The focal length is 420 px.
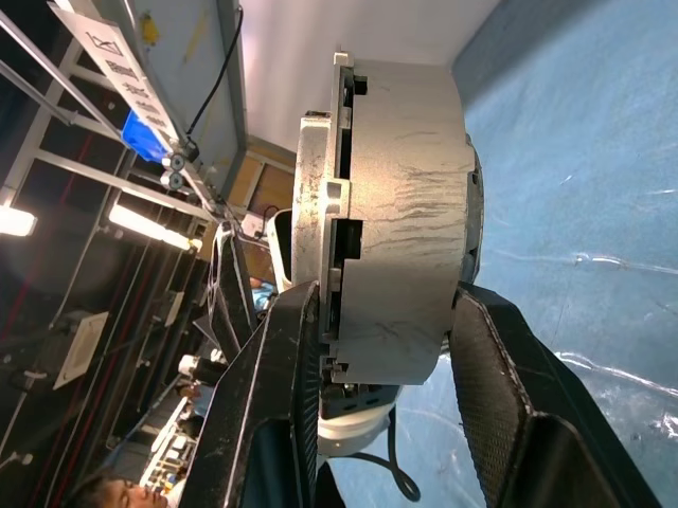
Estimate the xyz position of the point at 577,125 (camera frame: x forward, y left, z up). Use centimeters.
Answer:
(30.0, -17.6, 9.3)

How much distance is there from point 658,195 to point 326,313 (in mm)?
209

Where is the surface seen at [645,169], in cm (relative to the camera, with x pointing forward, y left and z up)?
(22.5, -16.9, 4.6)

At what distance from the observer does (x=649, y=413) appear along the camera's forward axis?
175 mm

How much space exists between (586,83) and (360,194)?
308 mm

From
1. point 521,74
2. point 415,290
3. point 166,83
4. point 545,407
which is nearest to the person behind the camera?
point 545,407

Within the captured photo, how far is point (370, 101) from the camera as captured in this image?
3.89 inches

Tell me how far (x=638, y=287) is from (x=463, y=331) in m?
0.168

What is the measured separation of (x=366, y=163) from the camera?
0.091 meters

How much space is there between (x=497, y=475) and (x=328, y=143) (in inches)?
2.86

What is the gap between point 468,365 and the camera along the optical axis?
0.084 metres

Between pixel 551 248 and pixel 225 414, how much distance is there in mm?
270

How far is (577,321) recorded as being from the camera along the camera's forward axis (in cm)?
23.1

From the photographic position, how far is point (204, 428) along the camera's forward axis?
0.199ft

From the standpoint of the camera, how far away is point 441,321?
9.2 cm

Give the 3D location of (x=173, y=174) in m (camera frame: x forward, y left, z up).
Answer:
(0.769, 0.297, 0.147)

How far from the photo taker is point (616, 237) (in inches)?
8.97

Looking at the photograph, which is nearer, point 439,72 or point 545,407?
point 545,407

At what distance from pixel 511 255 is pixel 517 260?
0.44 inches

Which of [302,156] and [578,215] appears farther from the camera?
[578,215]

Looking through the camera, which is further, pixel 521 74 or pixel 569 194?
pixel 521 74

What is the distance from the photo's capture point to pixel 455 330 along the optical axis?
0.093m

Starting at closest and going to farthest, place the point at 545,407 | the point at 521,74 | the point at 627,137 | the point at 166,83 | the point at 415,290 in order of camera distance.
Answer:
the point at 545,407
the point at 415,290
the point at 627,137
the point at 521,74
the point at 166,83
